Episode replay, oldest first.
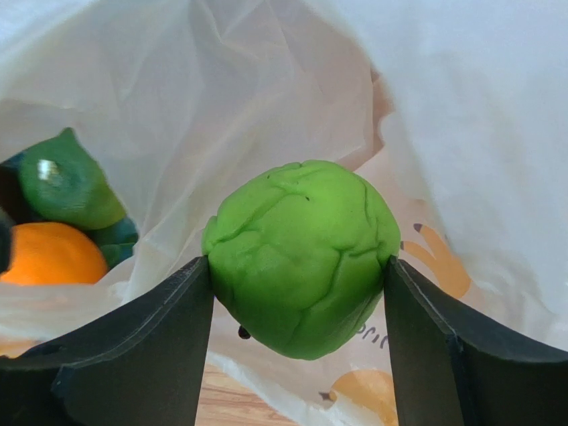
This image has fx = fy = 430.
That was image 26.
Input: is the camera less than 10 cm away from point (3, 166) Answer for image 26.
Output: No
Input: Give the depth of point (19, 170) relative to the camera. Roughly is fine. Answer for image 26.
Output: 28 cm
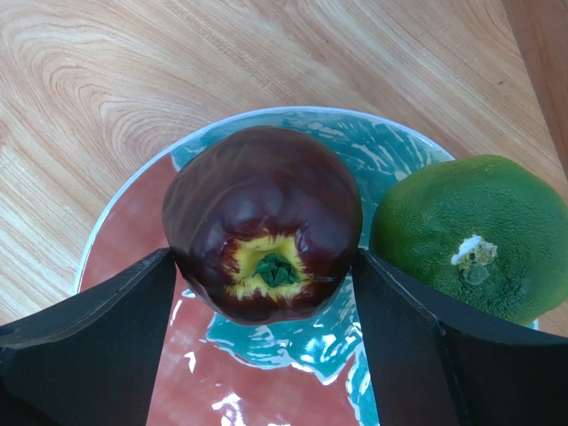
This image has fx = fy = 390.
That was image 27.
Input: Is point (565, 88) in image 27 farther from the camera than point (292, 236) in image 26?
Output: Yes
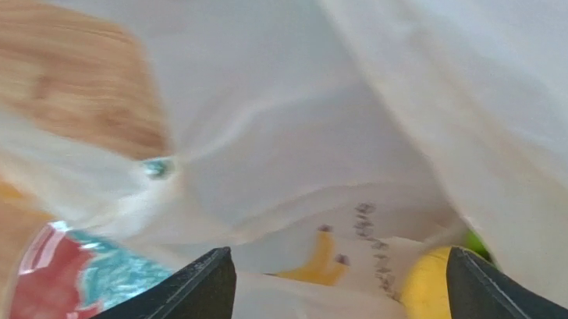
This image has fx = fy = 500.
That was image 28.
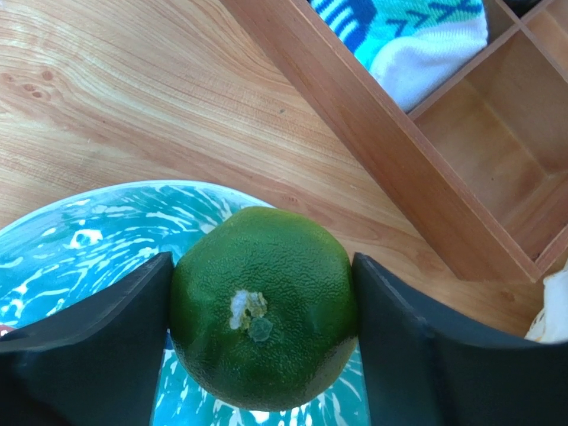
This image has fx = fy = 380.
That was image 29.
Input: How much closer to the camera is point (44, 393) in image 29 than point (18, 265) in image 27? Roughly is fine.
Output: 14 cm
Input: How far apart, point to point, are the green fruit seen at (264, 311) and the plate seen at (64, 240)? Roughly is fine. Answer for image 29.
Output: 11 cm
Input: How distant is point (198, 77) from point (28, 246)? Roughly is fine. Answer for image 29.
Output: 12 cm
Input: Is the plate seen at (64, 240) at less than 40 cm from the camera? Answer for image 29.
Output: Yes
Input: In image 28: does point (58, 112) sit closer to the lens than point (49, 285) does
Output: No
